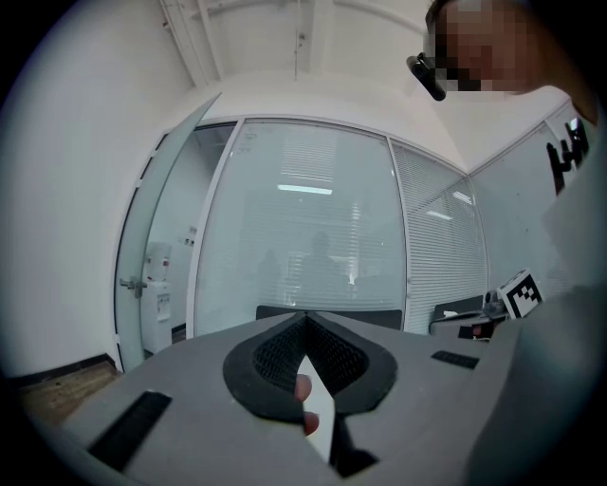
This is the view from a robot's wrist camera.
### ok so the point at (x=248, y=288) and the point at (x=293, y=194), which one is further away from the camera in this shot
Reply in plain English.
It's the point at (x=293, y=194).

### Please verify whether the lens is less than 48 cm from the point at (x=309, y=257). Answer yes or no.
No.

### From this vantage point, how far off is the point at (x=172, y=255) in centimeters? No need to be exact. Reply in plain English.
Its depth is about 159 cm.

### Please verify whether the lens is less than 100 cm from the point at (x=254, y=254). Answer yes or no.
Yes.

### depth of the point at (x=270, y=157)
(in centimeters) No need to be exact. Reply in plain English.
It's about 88 cm away.

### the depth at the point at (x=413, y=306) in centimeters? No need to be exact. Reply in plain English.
Maybe 75 cm.

